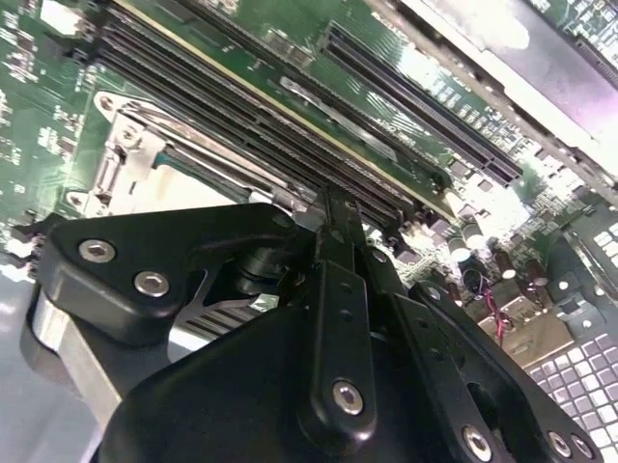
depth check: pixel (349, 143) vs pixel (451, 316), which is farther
Pixel (349, 143).
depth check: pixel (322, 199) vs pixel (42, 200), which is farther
Pixel (42, 200).
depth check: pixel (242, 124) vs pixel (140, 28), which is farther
Pixel (242, 124).
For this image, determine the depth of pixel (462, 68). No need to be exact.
3 in.
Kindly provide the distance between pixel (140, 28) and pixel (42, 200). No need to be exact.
4 in.
